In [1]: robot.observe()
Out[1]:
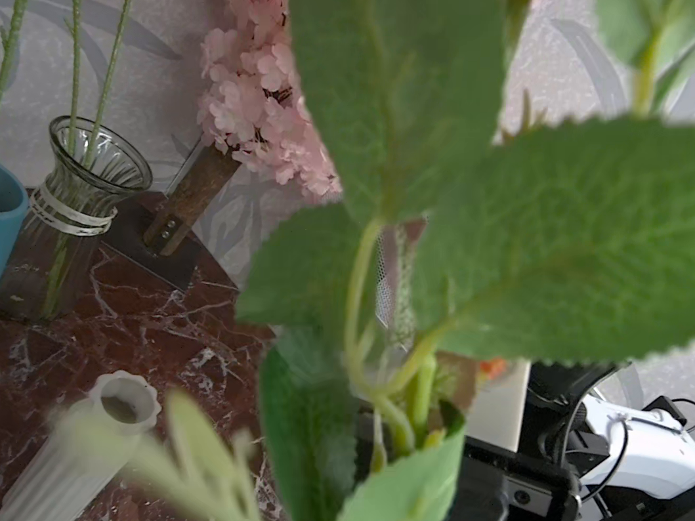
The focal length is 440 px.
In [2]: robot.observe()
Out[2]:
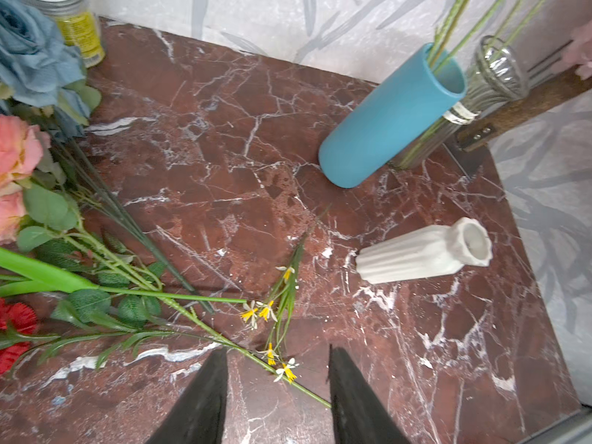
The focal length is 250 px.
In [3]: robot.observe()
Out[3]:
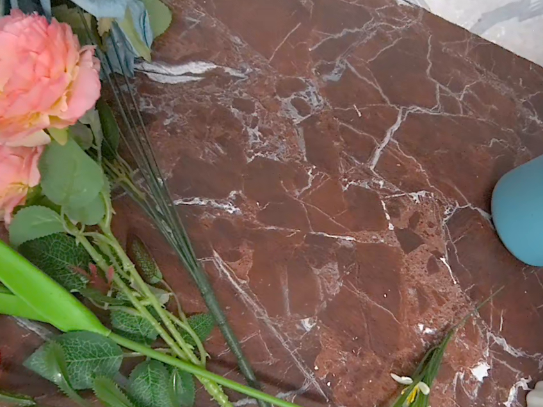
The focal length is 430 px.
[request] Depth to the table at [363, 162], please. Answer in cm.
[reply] 41 centimetres.
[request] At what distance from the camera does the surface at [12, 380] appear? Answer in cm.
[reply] 28 centimetres.
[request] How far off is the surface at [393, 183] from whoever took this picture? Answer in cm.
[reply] 41 centimetres.
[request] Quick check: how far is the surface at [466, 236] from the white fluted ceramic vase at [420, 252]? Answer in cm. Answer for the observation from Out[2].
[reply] 5 centimetres.
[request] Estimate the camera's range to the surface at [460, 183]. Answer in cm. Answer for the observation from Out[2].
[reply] 63 centimetres.
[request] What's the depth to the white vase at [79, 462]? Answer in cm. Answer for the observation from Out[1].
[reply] 33 centimetres.
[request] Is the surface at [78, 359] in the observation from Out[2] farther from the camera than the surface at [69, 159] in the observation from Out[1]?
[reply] Nope.
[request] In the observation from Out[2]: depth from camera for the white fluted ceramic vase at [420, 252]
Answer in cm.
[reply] 32 centimetres.
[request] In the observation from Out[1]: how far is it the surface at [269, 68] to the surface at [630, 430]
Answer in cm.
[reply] 52 centimetres.
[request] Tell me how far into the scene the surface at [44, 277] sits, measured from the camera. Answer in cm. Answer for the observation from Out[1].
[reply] 51 centimetres.
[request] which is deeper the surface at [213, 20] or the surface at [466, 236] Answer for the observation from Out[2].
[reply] The surface at [213, 20].
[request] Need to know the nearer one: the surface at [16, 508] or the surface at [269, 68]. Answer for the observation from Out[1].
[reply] The surface at [16, 508].
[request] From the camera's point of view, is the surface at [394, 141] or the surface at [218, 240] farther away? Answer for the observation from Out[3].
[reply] The surface at [394, 141].
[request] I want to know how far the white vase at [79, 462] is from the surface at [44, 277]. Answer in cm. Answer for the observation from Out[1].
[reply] 25 centimetres.
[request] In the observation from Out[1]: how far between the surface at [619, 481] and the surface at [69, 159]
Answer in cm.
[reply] 55 centimetres.
